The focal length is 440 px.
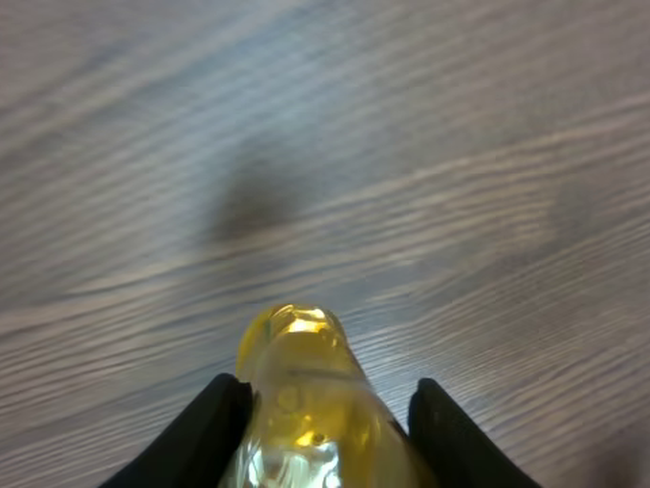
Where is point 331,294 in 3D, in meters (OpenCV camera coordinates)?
(0.004, 0.032, 0.280)

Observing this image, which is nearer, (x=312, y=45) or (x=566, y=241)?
(x=312, y=45)

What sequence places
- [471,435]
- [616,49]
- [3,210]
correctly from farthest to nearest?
[616,49] → [3,210] → [471,435]

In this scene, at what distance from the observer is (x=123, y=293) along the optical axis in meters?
0.261

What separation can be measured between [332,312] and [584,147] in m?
0.198

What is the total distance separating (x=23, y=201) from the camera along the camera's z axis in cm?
24.5

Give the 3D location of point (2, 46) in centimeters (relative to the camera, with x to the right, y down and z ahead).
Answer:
(-17.2, -10.5, 23.2)

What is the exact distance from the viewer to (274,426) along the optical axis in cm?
7.7

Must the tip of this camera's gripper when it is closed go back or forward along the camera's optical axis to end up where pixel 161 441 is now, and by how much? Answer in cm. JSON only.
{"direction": "back", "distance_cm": 2.9}

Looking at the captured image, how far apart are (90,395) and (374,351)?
18.0 centimetres

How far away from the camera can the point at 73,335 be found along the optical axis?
26.1 cm

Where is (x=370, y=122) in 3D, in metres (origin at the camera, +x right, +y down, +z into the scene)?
(0.027, -0.073, 0.266)

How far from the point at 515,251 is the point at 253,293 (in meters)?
0.174

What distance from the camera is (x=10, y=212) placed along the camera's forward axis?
24.5 cm

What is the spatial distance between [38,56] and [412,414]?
10.38 inches

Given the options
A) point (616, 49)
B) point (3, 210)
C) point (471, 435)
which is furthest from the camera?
point (616, 49)

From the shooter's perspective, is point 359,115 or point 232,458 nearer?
point 232,458

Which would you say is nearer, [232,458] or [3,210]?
[232,458]

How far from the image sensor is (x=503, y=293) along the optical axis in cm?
29.7

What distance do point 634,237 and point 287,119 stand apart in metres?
0.252

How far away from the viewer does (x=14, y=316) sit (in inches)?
10.01

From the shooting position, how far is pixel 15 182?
0.243 meters

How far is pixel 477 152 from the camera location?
0.279 metres

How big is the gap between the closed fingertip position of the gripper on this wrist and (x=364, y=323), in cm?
19.4

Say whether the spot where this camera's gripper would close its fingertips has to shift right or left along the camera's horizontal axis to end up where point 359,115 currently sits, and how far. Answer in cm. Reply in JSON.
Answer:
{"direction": "right", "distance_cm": 2.2}

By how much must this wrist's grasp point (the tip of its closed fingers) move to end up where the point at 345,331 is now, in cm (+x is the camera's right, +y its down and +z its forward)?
(1.5, 2.3, 19.1)

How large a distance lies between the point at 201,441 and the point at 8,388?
263 millimetres
